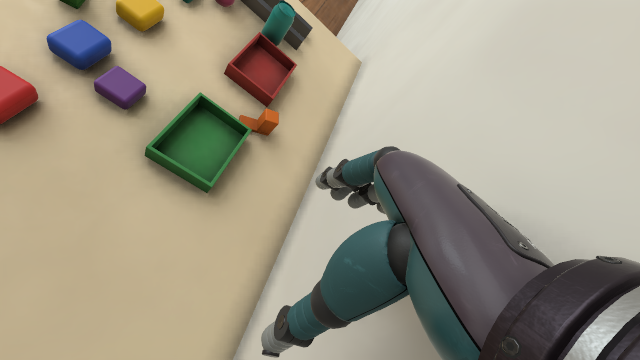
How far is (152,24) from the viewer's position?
452mm

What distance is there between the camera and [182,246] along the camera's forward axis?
37.4 centimetres

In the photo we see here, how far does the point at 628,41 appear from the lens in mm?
178

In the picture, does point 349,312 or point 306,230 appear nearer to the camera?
point 349,312

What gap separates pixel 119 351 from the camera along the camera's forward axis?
304 mm

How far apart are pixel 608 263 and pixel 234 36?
2.094 feet

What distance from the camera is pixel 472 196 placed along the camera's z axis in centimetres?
10.0

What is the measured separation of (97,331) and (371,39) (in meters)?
0.980

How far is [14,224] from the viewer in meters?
0.291

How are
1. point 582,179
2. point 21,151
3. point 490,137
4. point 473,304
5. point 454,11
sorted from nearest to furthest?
point 473,304 → point 582,179 → point 490,137 → point 21,151 → point 454,11

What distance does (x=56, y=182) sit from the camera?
0.322 meters

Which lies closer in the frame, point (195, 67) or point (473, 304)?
point (473, 304)

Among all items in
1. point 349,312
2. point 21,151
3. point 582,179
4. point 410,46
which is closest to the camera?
point 349,312

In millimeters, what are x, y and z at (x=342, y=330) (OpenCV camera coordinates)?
(19, 130, 233)

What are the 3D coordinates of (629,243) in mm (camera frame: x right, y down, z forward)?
(140, 29, 122)

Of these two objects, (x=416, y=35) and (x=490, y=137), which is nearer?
(x=490, y=137)

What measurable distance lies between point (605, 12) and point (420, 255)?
0.271 metres

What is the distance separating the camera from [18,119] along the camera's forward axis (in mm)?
321

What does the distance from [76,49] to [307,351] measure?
46.6 centimetres

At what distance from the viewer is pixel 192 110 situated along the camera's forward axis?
445 millimetres

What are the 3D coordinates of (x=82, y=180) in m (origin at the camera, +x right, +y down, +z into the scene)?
(-0.297, 0.001, 0.336)

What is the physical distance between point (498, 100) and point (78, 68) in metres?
0.516

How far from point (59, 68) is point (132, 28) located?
5.19 inches
